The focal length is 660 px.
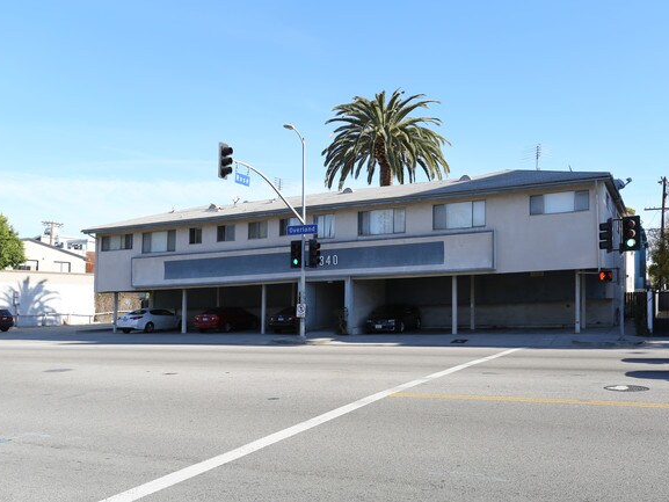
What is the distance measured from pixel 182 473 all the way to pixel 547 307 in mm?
29028

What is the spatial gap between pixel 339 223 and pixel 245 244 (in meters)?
6.20

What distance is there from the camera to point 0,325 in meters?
43.7

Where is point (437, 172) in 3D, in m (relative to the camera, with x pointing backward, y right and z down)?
(-43.75, 6.86, -5.24)

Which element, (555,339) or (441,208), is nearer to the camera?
(555,339)

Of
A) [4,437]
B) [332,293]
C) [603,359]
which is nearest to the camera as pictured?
[4,437]

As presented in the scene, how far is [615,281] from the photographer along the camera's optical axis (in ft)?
108

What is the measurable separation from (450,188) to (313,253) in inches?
294

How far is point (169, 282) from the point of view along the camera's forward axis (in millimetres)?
38177

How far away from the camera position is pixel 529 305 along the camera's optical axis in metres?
33.5

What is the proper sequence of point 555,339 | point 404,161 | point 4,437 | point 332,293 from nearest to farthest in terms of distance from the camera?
point 4,437 < point 555,339 < point 332,293 < point 404,161

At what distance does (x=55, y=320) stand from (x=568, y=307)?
40504 millimetres

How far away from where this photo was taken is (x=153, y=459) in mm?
7383

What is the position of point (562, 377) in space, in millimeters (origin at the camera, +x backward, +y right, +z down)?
(-13144, 4572, 2529)

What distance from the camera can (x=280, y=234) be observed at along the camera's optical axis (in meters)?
35.4

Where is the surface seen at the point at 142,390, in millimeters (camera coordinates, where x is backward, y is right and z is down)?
(-12846, -3728, 2696)

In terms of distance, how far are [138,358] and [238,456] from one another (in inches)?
524

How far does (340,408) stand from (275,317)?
24.2 meters

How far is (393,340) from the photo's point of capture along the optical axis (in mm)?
27529

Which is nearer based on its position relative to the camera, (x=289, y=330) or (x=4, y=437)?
(x=4, y=437)

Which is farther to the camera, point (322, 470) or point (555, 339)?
point (555, 339)

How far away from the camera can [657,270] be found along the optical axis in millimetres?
47312

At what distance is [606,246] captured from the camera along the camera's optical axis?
2247 centimetres
